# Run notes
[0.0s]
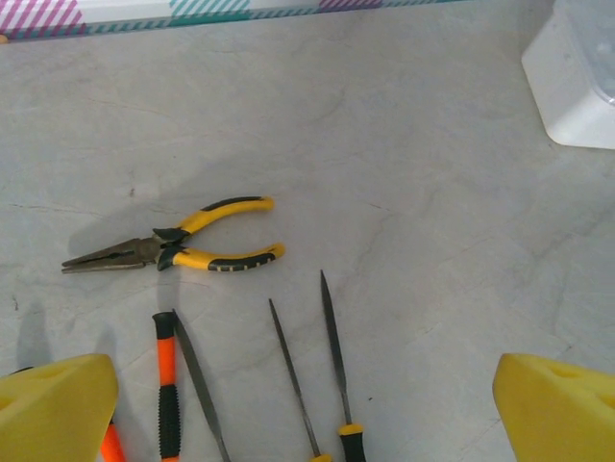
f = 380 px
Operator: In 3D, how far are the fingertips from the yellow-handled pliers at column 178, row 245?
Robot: It measures 218 mm.
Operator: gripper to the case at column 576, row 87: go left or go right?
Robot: Right, I think.
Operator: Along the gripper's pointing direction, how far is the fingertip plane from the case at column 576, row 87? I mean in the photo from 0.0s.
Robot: Roughly 326 mm.
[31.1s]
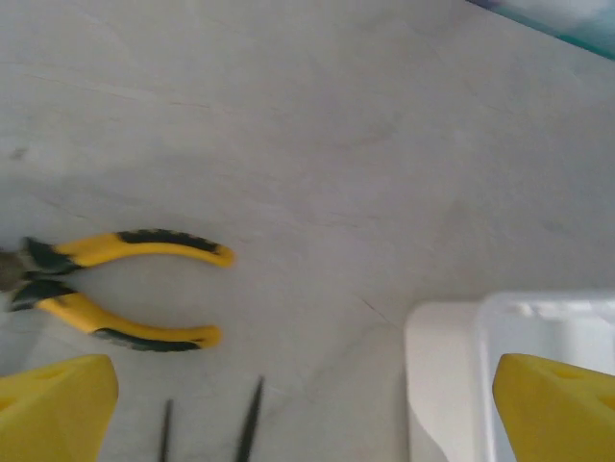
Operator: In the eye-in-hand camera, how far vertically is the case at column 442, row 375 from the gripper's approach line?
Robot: Roughly 101 mm down.
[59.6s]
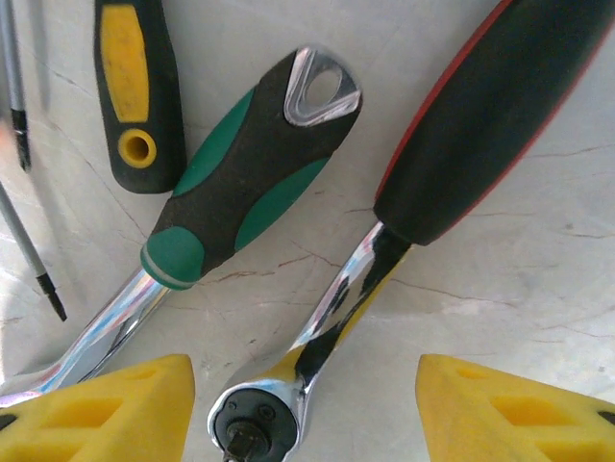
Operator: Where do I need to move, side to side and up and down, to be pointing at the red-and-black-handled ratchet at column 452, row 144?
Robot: Adjust 31 mm right and 54 mm up.
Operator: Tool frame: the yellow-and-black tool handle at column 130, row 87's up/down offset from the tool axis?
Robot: Nudge it 65 mm up.
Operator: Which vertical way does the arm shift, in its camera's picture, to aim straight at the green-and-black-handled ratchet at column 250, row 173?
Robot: Looks like up.
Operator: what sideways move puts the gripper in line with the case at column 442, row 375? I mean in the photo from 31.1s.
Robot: 82 mm right, more or less.
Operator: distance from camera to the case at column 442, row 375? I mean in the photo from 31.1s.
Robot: About 221 mm from the camera.
